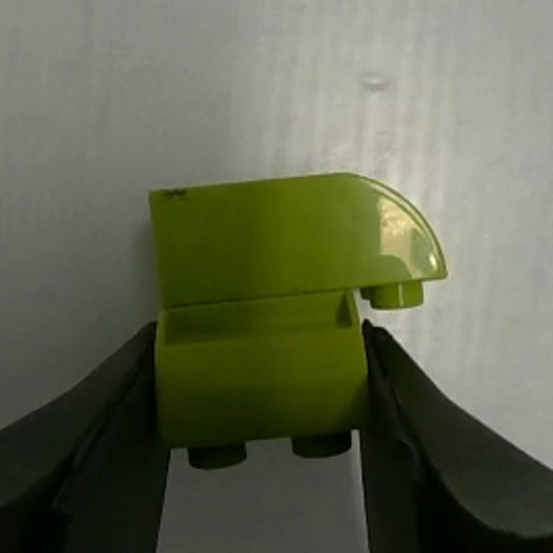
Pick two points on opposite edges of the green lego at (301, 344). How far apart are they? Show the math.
Actual size ≈ 4.3 cm
Endpoints: (296, 180), (305, 455)
Apparent size = √((305 - 296)² + (455 - 180)²) = 275 px
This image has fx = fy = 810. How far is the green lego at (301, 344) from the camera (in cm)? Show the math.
Distance = focal length × actual size / apparent size = 810 × 4.3 / 275 = 12.7 cm
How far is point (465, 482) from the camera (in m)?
0.079
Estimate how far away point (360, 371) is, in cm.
11.9
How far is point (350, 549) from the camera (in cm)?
16.7
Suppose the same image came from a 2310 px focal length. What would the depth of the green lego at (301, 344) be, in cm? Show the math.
Distance = focal length × actual size / apparent size = 2310 × 4.3 / 275 = 36.1 cm
